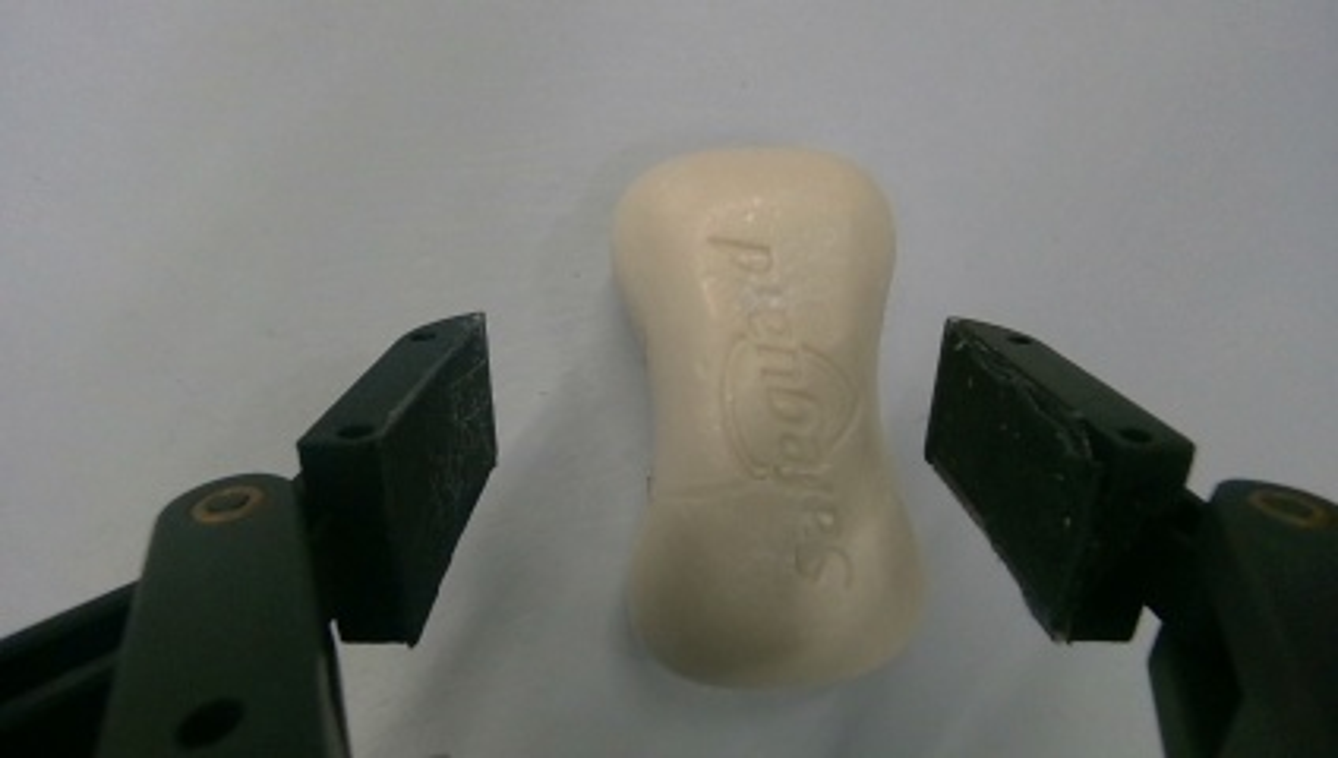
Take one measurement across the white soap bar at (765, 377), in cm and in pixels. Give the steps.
Real span ~ 9.0 cm
Edges: (757, 149), (778, 682)
Span in the image = sqrt((778 - 757)**2 + (682 - 149)**2) = 533 px
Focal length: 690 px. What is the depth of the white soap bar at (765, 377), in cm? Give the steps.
Depth = focal length * real span / span in the image = 690 * 9.0 / 533 = 11.7 cm
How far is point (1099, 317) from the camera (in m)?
0.147
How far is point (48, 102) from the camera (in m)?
0.138
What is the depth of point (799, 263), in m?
0.113
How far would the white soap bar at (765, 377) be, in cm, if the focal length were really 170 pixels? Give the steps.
Depth = focal length * real span / span in the image = 170 * 9.0 / 533 = 2.9 cm
